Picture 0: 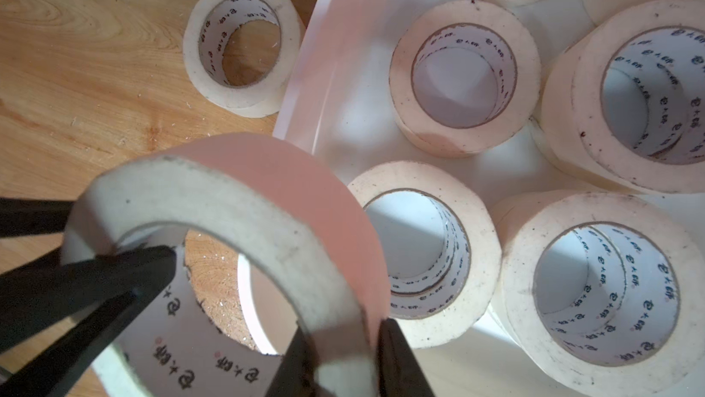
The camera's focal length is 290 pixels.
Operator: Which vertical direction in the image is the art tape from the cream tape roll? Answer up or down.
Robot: up
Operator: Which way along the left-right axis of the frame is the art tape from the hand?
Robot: right
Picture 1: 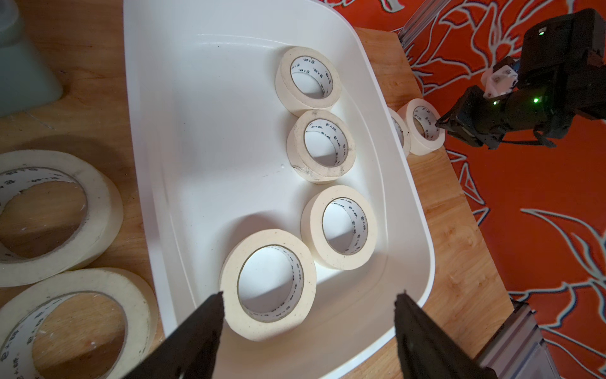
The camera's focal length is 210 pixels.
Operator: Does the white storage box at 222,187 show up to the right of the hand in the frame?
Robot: No
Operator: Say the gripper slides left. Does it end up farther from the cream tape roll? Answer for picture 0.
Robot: Yes
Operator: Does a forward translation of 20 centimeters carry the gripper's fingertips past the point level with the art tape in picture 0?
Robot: Yes
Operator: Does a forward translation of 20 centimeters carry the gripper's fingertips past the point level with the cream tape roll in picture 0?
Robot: Yes
